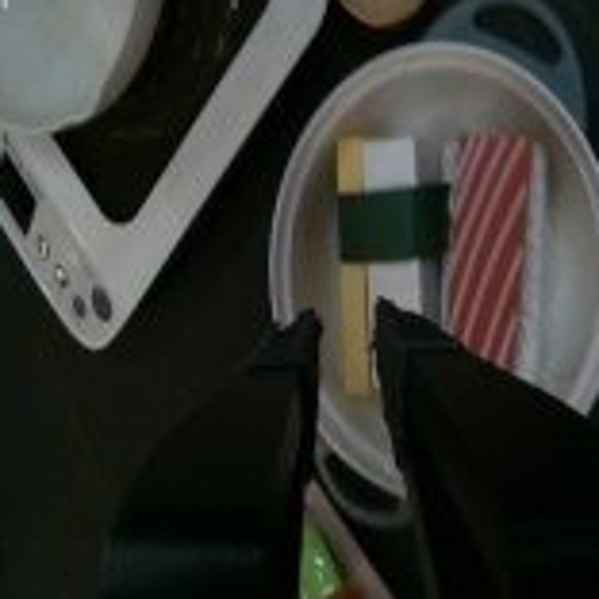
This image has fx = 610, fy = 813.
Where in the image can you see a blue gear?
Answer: I can't see the blue gear here.
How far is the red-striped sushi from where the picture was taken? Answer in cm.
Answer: 21.8 centimeters
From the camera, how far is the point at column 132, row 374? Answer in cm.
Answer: 32.9 centimeters
